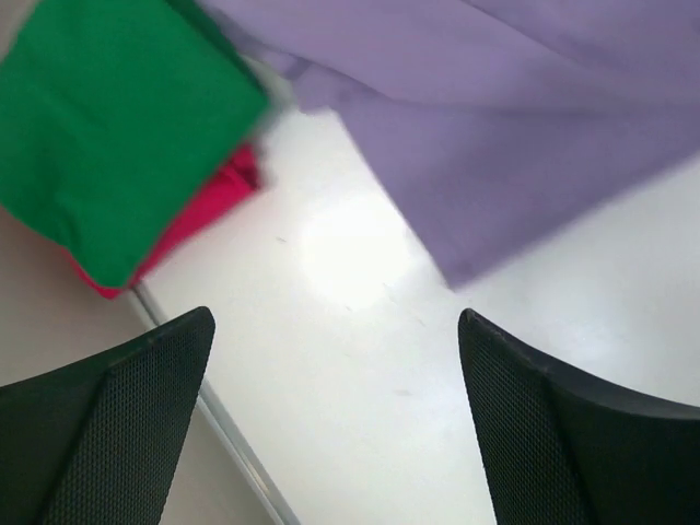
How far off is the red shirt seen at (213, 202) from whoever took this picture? about 34.6 cm
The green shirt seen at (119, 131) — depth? about 32.7 cm
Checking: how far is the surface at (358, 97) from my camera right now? about 32.8 cm
